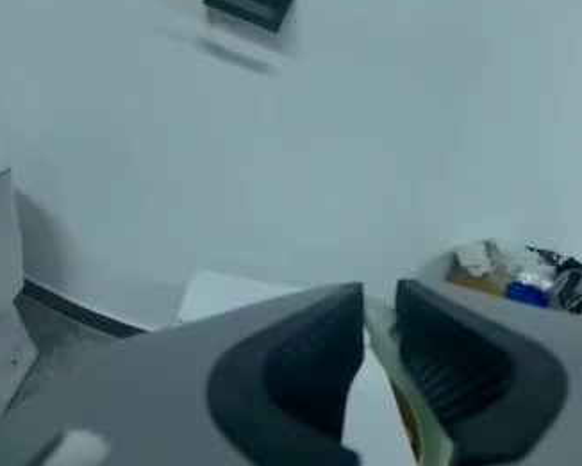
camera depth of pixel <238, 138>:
60 cm
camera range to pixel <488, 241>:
73 cm
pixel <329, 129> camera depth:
58 cm
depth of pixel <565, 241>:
79 cm
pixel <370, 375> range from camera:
53 cm
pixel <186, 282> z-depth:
83 cm
